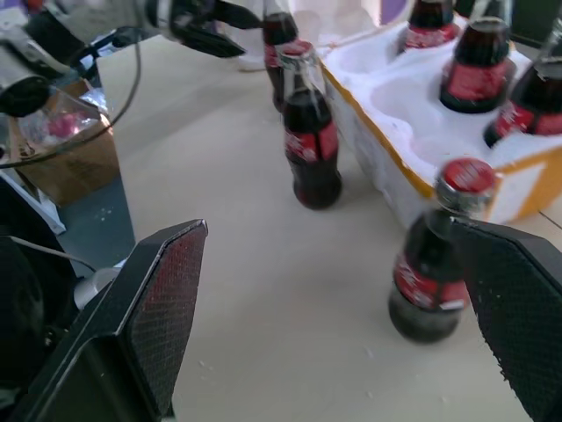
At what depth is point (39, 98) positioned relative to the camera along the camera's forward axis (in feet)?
1.412

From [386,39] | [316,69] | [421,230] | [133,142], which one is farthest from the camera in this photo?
[133,142]

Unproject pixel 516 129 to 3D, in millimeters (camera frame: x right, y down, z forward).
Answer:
(196, -67, 280)

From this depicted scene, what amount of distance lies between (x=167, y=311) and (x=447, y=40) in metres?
0.424

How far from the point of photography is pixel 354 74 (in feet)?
1.259

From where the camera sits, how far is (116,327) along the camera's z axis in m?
0.055

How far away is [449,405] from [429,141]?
0.232 m

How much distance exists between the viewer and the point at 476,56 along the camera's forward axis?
0.310 m

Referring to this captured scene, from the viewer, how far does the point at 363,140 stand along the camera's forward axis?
0.368 m

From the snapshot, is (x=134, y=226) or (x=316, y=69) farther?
(x=134, y=226)

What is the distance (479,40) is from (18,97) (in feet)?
1.657

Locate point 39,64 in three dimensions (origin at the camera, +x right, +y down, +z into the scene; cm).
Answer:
(-28.7, -17.7, 41.3)

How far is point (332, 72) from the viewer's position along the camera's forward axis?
38.8cm

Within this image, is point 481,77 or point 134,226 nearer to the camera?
point 481,77

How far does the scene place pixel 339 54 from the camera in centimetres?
40.8

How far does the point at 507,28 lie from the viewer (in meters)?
0.299

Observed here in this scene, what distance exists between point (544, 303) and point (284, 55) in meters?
0.263

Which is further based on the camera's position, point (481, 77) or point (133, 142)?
point (133, 142)

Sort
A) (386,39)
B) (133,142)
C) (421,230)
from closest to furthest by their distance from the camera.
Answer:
(421,230), (386,39), (133,142)

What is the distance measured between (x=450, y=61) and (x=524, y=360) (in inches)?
13.33

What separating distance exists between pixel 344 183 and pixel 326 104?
0.125 m

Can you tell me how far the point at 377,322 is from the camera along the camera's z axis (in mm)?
305

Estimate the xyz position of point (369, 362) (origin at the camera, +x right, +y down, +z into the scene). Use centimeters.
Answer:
(7.7, 12.5, 28.6)
